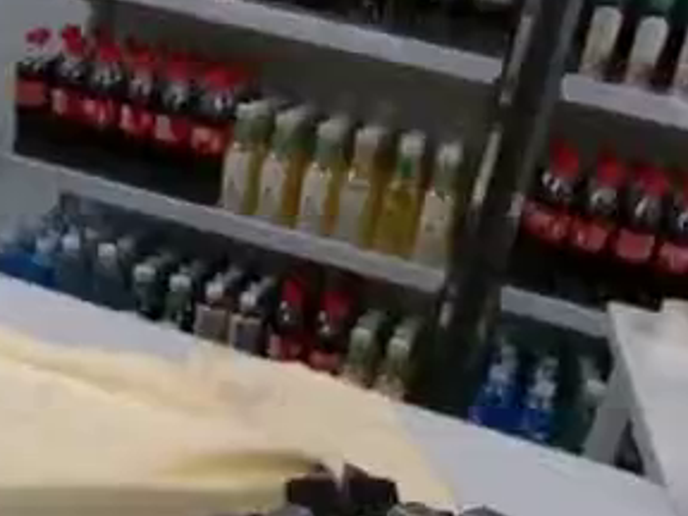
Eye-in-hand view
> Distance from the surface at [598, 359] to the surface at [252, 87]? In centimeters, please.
82.3 centimeters
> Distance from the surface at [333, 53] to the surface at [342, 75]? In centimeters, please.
4.7 centimeters
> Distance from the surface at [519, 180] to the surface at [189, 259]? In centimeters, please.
71.6 centimeters
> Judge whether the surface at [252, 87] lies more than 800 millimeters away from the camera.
Yep
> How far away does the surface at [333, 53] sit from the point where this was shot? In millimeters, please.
1669 millimeters
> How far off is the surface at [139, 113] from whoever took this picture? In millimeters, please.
1436 millimeters
